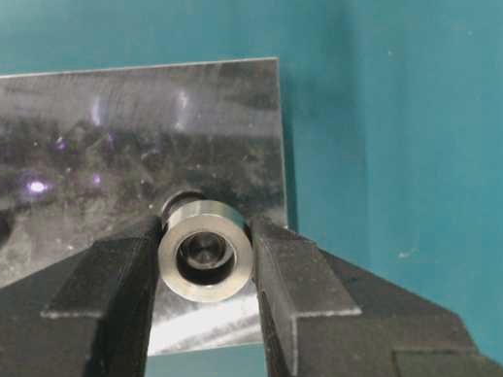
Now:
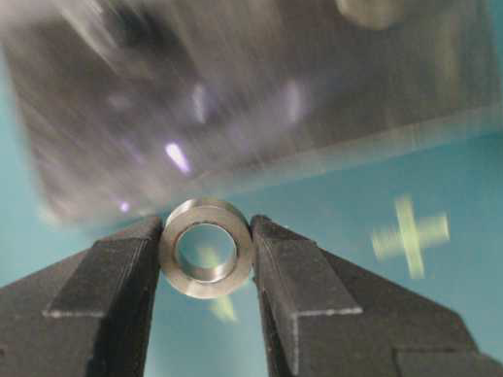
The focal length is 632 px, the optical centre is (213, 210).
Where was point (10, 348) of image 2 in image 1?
on the gripper
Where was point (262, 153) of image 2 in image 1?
hidden
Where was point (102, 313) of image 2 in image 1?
on the gripper
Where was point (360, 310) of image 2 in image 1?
on the gripper
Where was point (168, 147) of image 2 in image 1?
out of view
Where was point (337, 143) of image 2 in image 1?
hidden
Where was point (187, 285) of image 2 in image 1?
moved
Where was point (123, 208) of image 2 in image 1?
out of view
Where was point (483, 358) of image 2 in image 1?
on the gripper
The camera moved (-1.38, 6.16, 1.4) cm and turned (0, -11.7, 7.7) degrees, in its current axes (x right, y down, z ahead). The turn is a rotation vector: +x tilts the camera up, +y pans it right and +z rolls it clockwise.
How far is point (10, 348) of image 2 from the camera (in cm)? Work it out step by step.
In image 1: it moves with the camera, so can't triangulate
Depth: about 8.1 cm
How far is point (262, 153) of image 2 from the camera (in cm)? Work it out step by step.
In image 1: hidden, so can't triangulate
Depth: about 20.7 cm
